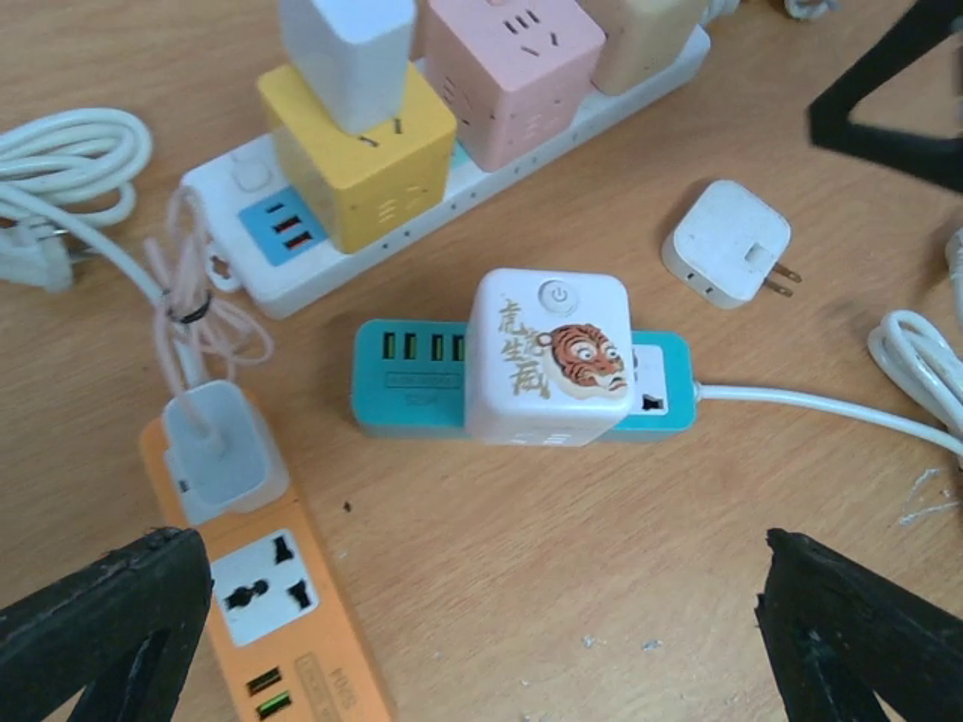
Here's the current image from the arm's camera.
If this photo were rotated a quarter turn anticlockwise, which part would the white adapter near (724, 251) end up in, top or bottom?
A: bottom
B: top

B: top

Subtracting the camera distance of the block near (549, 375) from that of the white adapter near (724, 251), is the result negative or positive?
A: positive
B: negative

A: positive

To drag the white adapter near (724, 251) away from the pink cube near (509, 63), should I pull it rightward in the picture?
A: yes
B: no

A: yes

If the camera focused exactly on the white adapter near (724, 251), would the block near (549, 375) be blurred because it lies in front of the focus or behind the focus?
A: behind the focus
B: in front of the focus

B: in front of the focus

